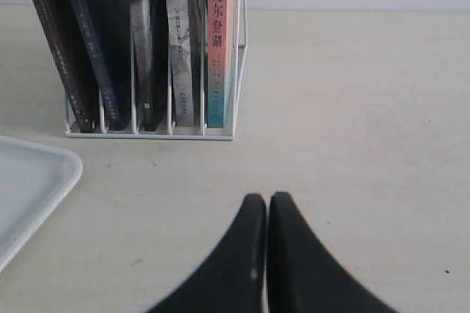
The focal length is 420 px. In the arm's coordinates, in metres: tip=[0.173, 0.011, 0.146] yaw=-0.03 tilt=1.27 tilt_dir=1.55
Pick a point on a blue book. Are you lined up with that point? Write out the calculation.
Blue book: pixel (92, 19)
Spot straight below the gripper: below the image
Offset right in the image ≈ -0.148 m
Offset up in the image ≈ 0.252 m
Image right, in the arm's axes = (cos(yaw), sin(yaw)) = (cos(-0.03), sin(-0.03)) = (1.000, -0.030)
Image up, in the arm's axes = (-sin(yaw), cos(yaw)) = (0.030, 1.000)
Move = offset right × image right + offset up × image up = -0.148 × (1.000, -0.030) + 0.252 × (0.030, 1.000) = (-0.140, 0.256) m
Goal = tip + move = (0.173, 0.011) + (-0.140, 0.256) = (0.033, 0.267) m
Length of the move = √((-0.140)² + 0.256²) = 0.292 m
Lined up (within 0.02 m)? 0.292 ≥ 0.02, so no
